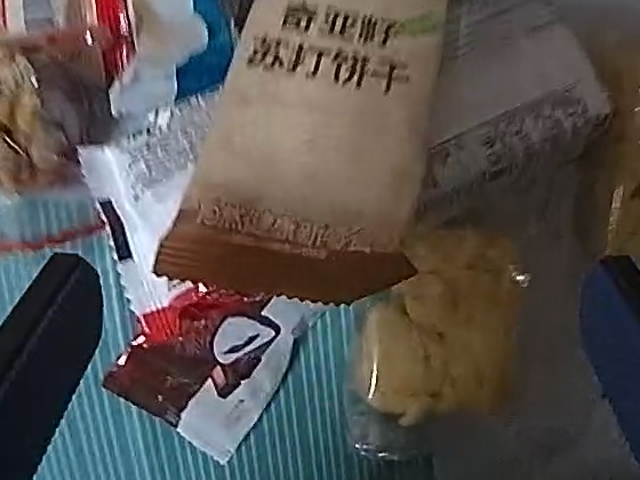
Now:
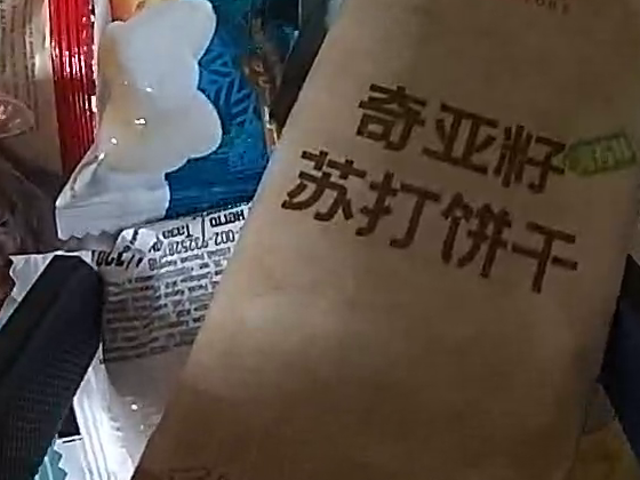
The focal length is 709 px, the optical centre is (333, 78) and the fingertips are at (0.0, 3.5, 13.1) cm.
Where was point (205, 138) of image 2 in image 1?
[199, 40]
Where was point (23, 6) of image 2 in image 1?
out of view
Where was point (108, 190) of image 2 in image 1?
[141, 81]
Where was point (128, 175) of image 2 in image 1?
[155, 69]
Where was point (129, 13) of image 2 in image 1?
out of view
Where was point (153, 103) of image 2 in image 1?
[168, 23]
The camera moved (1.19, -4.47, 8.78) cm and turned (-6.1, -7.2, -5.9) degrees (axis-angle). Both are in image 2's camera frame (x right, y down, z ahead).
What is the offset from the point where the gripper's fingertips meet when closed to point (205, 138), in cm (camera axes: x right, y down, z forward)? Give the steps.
Same point in image 1: (199, 40)
Lens distortion: small
Without the rotation = (199, 40) rotated by (6.1, 7.2, 5.9) degrees = (297, -44)
Disparity in y = -44 − 138 = -182 px
Pixels from centre = -44 − 78 = -122 px
Depth = (focal length × move down − pixels from centre × move ahead) / disparity = (709 × (-4.47) − (-122) × 8.78) / (-182) = (-3169.23 − (-1071.16)) / (-182) = -2098.07 / (-182) = 11.5 cm
Right of the camera = (x − centre x) × depth / focal length = (205 − 333) × 11.5 / 709 = -2.1 cm
Down from the camera = (y − centre y) × depth / focal length = (138 − 78) × 11.5 / 709 = 1.0 cm
Offset = (right, down, depth) − fingertips = (-2.1, 1.0, 11.5) − (0.0, 3.5, 13.1) = (-2.1, -2.5, -1.6) cm
Between the fingers? no
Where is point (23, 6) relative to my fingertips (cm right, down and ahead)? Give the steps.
Same point in image 1: out of view, so can't triangulate
Depth by eye ≈ 11.4 cm
Right of the camera ≈ -5.4 cm
Down from the camera ≈ -1.3 cm
Offset = (right, down, depth) − fingertips = (-5.4, -1.3, 11.4) − (0.0, 3.5, 13.1) = (-5.4, -4.8, -1.7) cm
Between the fingers? no
